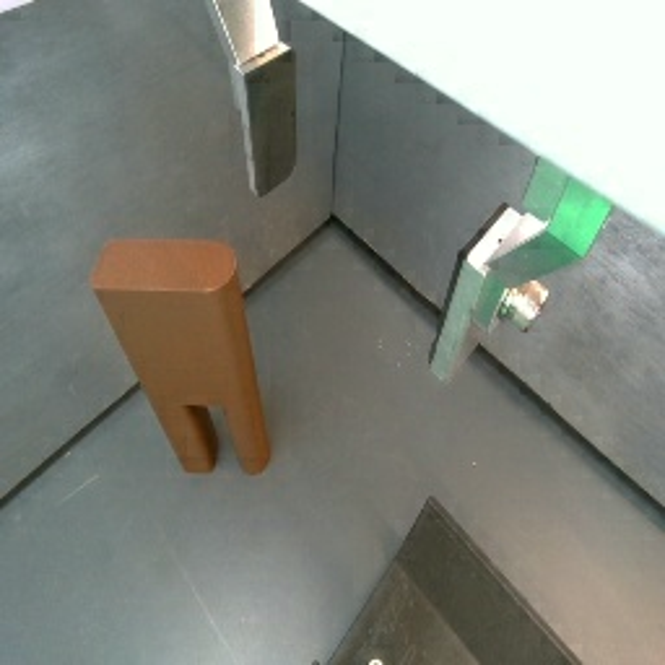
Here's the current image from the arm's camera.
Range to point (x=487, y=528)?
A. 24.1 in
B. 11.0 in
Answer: B.
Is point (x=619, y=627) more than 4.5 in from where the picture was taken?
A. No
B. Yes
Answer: B.
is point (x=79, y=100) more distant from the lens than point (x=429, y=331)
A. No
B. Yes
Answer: A.
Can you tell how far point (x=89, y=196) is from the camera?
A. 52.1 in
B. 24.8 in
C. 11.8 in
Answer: C.
